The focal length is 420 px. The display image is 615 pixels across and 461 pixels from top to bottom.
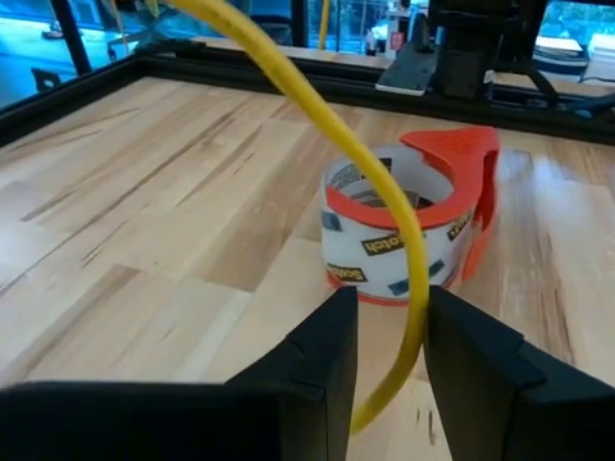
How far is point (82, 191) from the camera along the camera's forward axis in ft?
1.043

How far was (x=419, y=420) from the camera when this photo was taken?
0.173 m

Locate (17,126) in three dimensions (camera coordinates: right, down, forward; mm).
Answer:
(-259, -94, 392)

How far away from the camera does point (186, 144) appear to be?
0.376 m

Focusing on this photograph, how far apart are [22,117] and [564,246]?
462mm

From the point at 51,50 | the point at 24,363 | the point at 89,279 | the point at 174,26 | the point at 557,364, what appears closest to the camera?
the point at 557,364

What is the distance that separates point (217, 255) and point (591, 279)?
8.96 inches

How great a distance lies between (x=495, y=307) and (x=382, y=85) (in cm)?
28.4

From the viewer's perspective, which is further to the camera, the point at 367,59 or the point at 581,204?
the point at 367,59

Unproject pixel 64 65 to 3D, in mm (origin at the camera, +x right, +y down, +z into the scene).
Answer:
(-1711, -1166, 3070)

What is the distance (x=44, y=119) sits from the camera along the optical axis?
408mm

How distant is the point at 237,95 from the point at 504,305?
1.199ft

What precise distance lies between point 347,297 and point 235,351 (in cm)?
12.6

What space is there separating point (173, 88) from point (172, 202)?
0.239 metres

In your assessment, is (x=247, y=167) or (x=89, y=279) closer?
(x=89, y=279)

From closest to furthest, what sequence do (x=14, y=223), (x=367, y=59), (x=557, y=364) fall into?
(x=557, y=364) → (x=14, y=223) → (x=367, y=59)

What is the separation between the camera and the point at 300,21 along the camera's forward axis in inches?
85.60

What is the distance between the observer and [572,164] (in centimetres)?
34.7

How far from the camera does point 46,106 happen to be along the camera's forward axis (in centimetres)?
41.7

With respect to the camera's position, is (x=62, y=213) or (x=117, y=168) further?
(x=117, y=168)

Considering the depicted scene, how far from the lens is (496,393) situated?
5.8 cm

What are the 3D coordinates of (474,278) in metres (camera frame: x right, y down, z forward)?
(0.099, 0.029, 0.239)

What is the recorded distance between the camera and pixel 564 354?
0.196 meters
